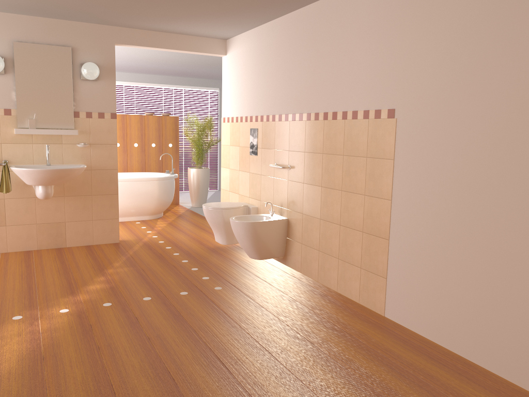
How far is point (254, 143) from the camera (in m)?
4.75
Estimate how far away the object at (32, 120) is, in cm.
439.7
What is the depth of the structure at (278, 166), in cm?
424.0
